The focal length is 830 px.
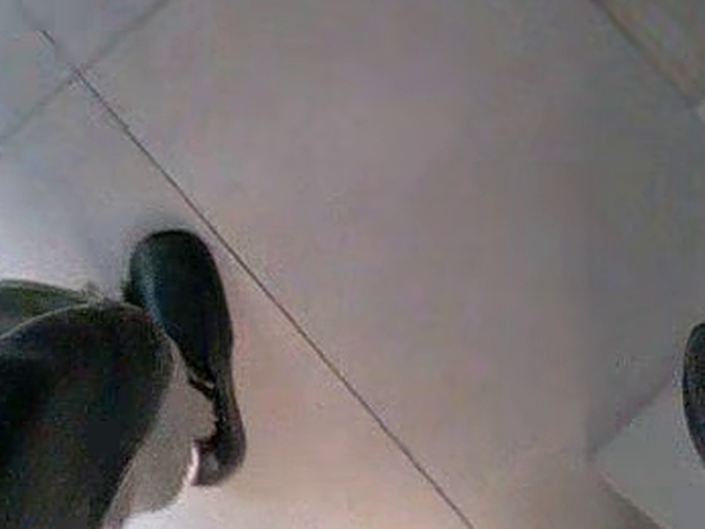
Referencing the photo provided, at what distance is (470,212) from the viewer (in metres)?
0.667

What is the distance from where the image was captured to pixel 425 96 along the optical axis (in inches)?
25.83

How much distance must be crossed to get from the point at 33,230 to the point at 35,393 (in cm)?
60.5

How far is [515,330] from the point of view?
679 millimetres

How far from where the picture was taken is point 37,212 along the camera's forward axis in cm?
63.4

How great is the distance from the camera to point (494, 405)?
678 mm

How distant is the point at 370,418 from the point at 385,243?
0.142 meters

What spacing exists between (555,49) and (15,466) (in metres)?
0.660

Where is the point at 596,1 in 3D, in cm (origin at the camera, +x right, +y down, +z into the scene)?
(20.0, -21.7, 67.0)

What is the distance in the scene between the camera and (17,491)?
2.68 inches

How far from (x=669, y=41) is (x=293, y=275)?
0.368 m

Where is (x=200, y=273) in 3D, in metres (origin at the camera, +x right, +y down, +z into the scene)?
(-0.118, 0.007, 0.626)

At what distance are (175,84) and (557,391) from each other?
400mm

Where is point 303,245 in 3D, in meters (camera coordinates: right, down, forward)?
(-0.040, -0.015, 0.653)

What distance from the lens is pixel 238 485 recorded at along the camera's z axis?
660mm

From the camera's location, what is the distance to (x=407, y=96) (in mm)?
653

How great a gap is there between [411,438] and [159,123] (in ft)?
1.058

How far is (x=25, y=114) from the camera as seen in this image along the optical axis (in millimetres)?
628
